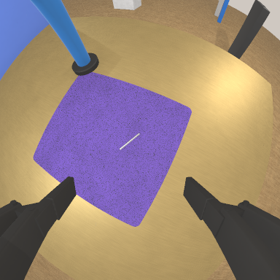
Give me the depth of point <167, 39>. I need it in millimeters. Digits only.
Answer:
382
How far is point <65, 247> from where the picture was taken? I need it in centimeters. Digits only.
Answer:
24.7
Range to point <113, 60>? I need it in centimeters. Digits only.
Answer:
36.3
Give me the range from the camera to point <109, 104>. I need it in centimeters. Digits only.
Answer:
32.8
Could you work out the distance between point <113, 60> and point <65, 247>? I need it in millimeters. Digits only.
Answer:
587
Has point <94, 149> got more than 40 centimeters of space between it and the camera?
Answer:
nope
